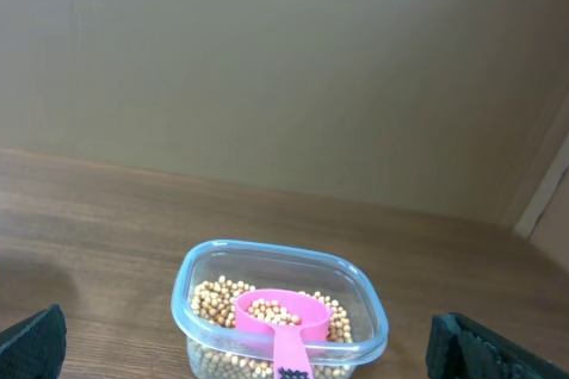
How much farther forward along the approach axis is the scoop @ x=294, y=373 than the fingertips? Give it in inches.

~3 in

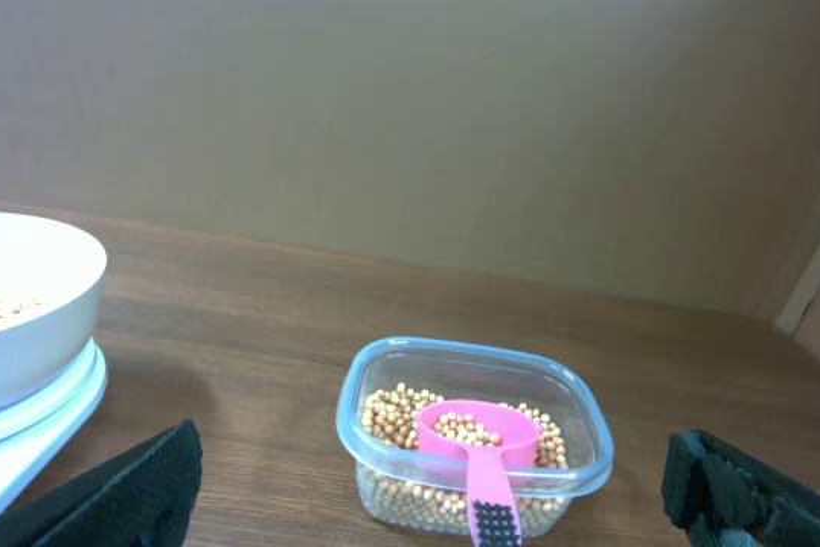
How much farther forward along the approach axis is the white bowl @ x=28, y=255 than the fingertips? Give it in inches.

~9 in

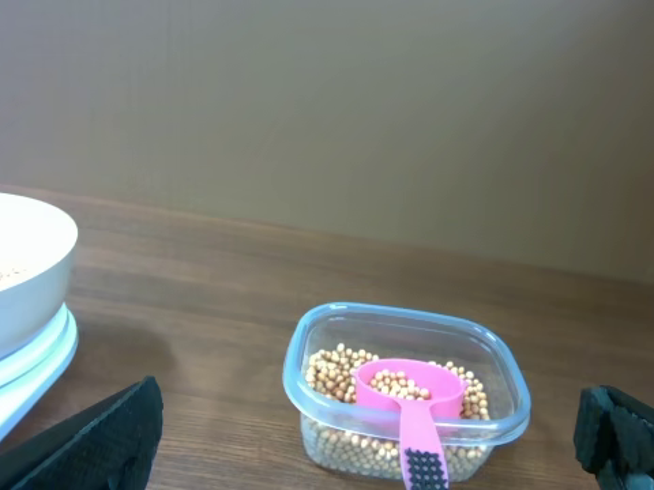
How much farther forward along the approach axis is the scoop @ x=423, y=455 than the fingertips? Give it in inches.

~3 in

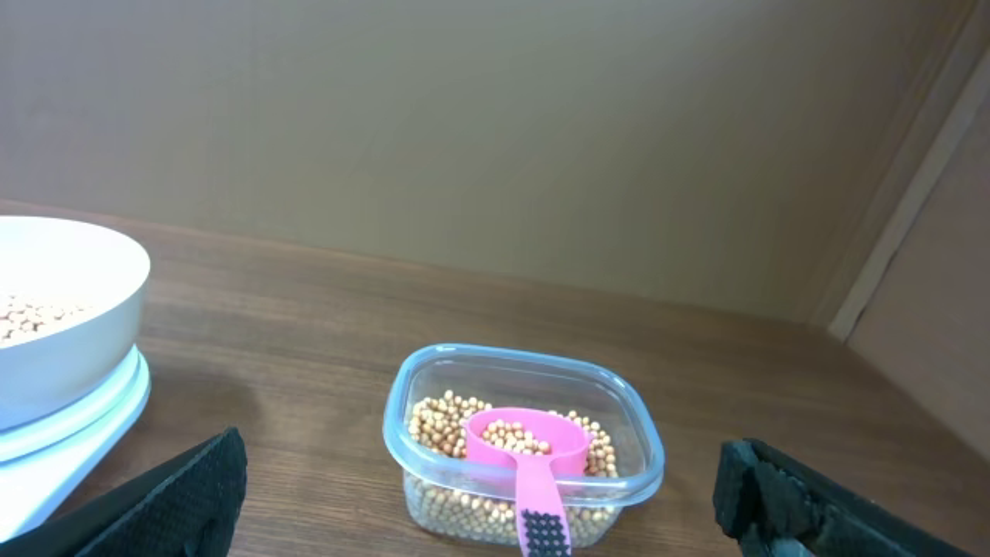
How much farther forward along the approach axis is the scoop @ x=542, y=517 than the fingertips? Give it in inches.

~3 in

